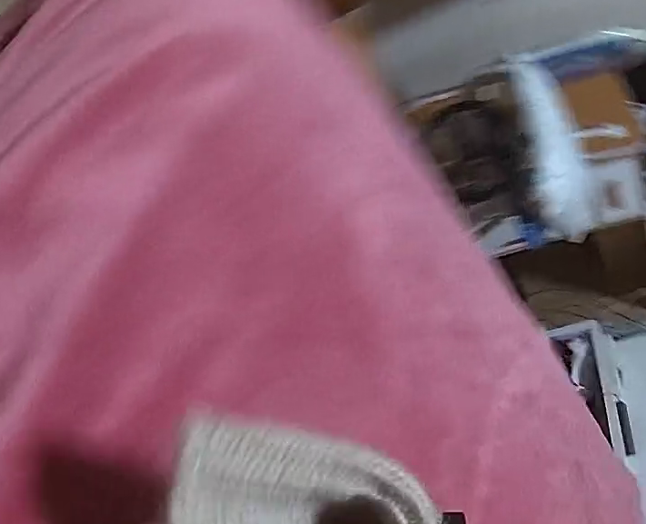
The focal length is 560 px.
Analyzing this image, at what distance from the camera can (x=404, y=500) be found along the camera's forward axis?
0.334ft

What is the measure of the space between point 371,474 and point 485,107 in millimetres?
1053

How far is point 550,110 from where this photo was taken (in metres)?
0.97

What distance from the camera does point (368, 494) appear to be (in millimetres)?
102

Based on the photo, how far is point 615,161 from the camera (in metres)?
1.55

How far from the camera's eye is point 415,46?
5.376ft

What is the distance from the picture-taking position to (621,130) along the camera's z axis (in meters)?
1.52

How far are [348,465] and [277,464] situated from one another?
1.4 centimetres

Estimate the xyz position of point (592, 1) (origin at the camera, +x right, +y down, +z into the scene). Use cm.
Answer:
(78.8, -87.4, 149.6)

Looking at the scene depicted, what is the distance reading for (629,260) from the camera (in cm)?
195.7

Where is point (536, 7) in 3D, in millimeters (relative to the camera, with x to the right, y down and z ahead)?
(607, -821, 1526)

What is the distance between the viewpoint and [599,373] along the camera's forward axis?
1775 mm

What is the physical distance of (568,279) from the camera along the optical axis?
2.21m

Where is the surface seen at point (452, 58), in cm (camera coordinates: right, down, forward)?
(38.1, -66.0, 167.1)
